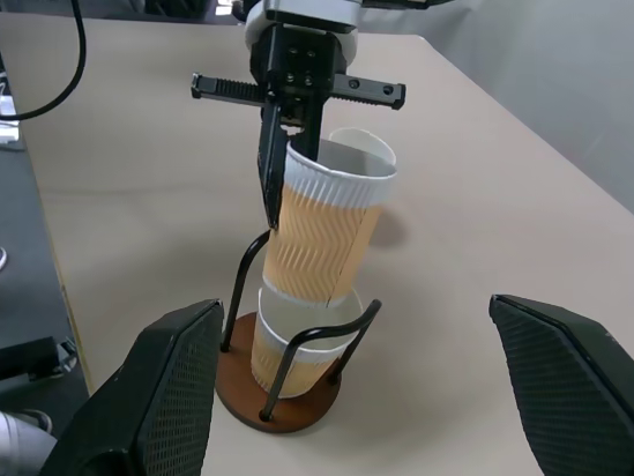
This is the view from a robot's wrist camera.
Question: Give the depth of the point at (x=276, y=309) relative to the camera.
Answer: Around 11.4 inches

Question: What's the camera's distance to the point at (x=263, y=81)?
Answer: Around 10.1 inches

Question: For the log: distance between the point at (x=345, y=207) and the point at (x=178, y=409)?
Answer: Around 7.2 inches

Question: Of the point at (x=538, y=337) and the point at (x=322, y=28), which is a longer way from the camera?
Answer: The point at (x=322, y=28)

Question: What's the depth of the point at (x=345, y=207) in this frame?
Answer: Around 9.6 inches

